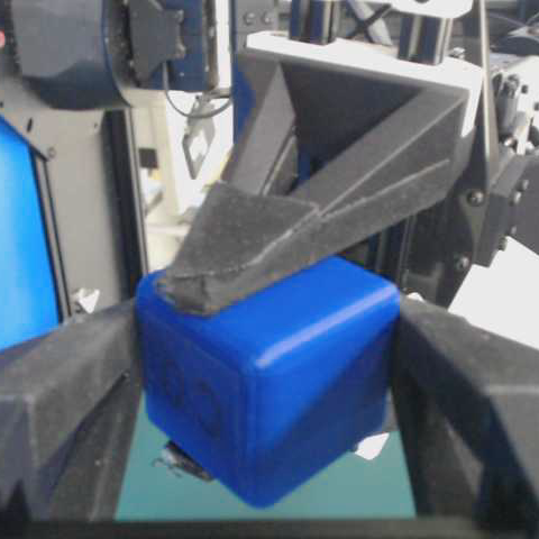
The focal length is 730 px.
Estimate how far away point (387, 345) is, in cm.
14.0
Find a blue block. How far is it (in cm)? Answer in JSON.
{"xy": [265, 387], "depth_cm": 12.0}
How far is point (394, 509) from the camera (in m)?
0.62
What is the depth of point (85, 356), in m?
0.12
